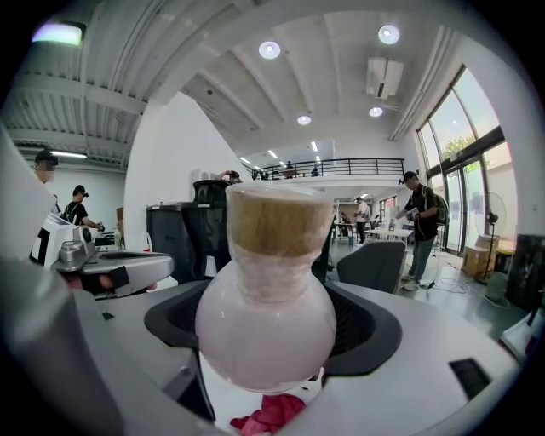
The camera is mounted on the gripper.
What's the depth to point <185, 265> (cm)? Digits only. 109.2
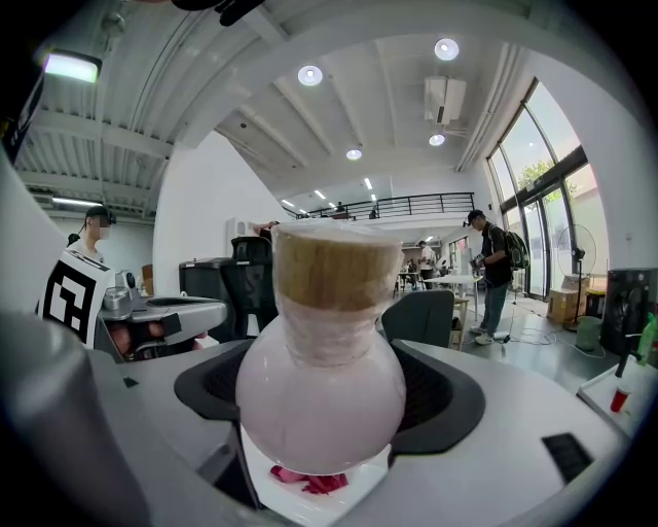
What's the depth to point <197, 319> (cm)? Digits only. 12.5
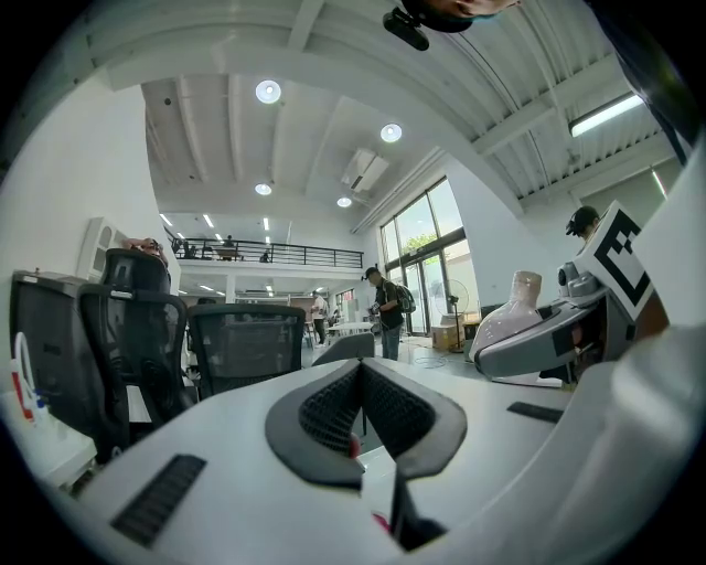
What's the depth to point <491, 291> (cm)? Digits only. 274.7
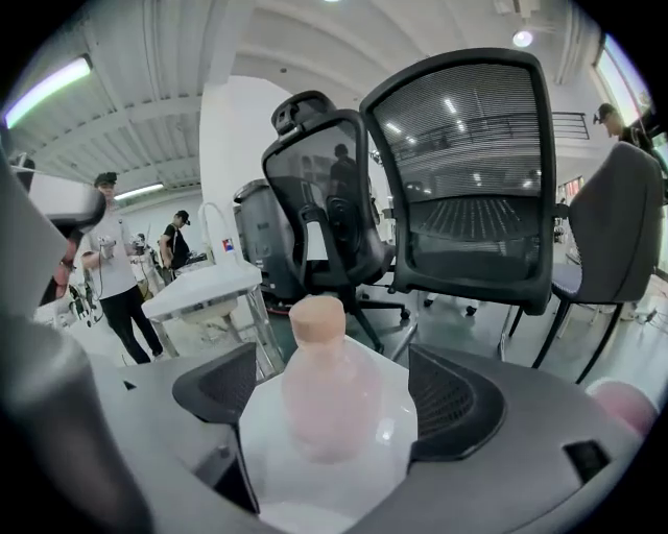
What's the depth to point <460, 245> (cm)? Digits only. 34.9
